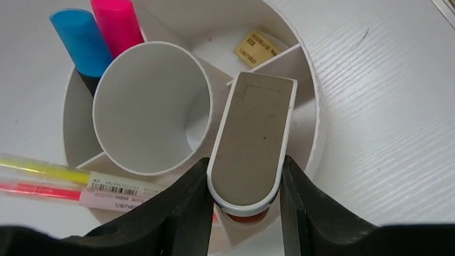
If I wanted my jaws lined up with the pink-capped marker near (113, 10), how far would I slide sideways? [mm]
left by 68

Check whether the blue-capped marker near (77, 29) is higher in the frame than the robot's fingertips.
yes

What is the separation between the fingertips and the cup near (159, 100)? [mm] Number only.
79

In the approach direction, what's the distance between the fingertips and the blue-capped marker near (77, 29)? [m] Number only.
0.061

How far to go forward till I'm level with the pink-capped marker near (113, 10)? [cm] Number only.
7.2

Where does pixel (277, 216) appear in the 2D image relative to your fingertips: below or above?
below

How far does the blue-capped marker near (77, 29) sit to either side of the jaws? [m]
left by 0.084

